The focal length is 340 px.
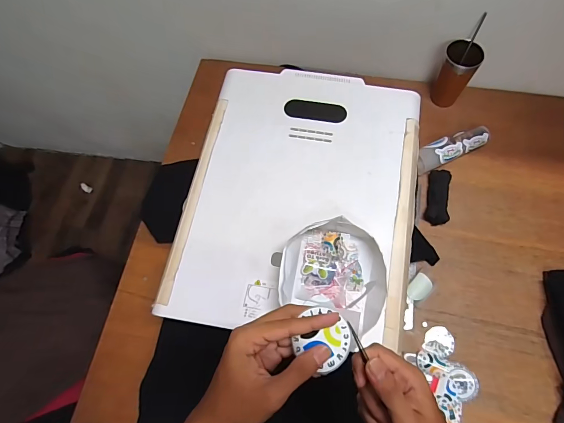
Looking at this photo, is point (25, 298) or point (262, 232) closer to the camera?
point (262, 232)

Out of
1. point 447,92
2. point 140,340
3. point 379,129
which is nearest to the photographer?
point 379,129

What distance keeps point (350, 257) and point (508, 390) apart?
412 millimetres

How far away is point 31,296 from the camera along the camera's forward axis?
1.090 metres

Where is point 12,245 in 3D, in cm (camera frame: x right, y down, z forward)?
(-124.7, 15.9, 169.6)

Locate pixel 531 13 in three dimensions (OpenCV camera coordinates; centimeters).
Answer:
(58.3, -46.3, 75.6)

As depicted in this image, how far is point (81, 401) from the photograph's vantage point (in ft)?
2.174

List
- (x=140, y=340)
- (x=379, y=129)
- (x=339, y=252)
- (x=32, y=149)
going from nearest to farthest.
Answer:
(x=339, y=252) → (x=379, y=129) → (x=140, y=340) → (x=32, y=149)

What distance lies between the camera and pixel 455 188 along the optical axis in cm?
76.4

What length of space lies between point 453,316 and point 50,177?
77.31 inches

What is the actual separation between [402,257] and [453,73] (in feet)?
1.561

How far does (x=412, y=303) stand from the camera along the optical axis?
2.237 feet

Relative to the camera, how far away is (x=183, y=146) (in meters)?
0.878

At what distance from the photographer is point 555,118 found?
2.636 feet

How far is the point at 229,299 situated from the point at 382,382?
12.06 inches

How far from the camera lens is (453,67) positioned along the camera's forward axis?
739 millimetres

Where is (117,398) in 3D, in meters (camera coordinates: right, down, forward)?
(-0.309, 0.355, 0.675)

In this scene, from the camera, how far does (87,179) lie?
1.821 metres

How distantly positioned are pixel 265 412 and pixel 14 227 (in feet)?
6.191

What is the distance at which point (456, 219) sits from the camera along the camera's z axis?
74.0 centimetres

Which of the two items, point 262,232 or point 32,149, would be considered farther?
point 32,149

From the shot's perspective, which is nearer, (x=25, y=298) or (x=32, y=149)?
(x=25, y=298)

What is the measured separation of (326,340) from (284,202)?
315mm
